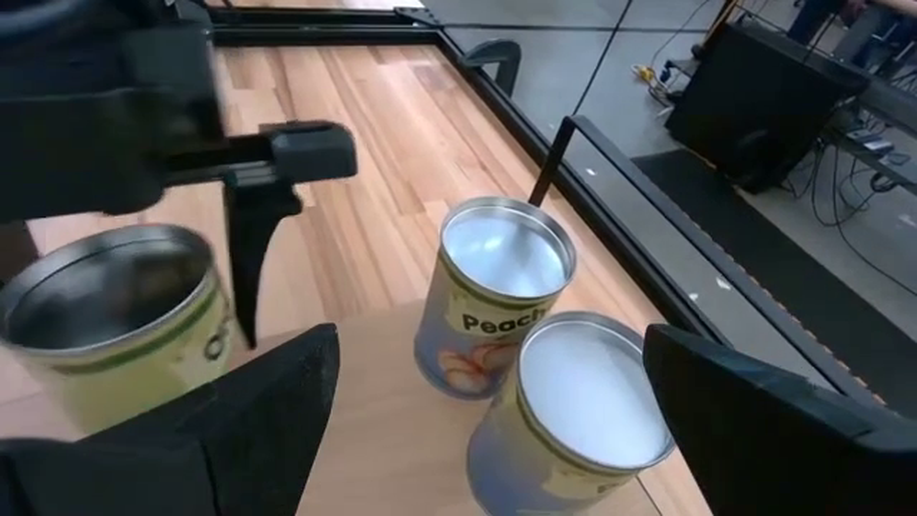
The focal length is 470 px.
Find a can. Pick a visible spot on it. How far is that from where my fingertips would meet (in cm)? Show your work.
Where the fingertips would meet: pixel (501, 339), depth ≈ 10.9 cm
Can: pixel (507, 255), depth ≈ 22.0 cm
Forward = object depth - fingertip depth = 22.0 - 10.9 = 11.1 cm
Right of the fingertips ≈ 1.4 cm
Down from the fingertips ≈ -2.1 cm
Total distance = √(forward² + right² + down²) = √(11.1² + 1.4² + (-2.1)²) = 11.4 cm
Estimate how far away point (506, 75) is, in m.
0.668
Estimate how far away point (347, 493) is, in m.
0.225
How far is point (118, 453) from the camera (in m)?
0.045
